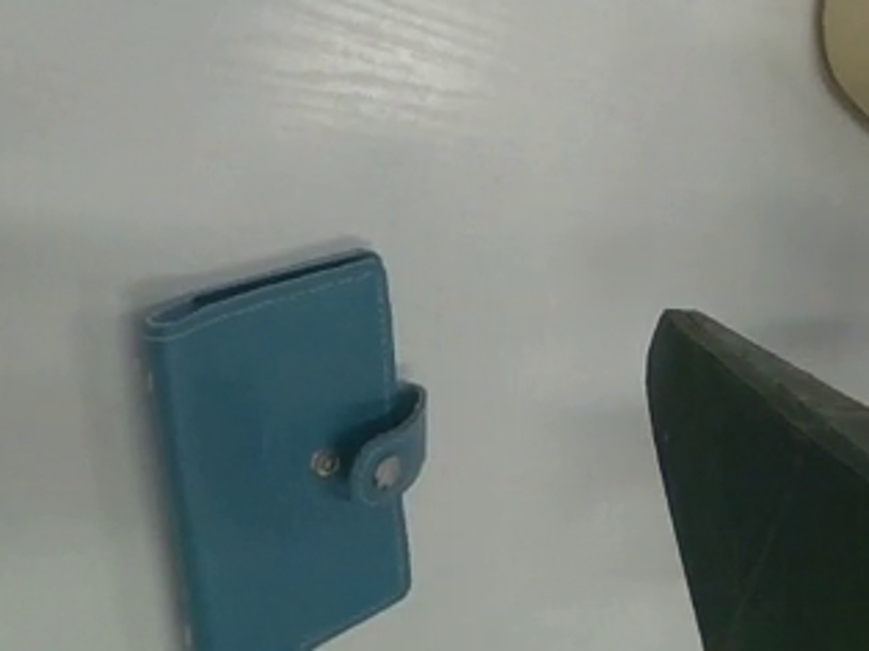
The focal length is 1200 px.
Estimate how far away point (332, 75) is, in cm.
32.7
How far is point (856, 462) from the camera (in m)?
0.093
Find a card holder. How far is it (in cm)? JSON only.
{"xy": [293, 423], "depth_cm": 31.6}
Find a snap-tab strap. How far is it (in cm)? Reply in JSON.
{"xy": [393, 456], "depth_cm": 33.3}
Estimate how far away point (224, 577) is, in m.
0.310
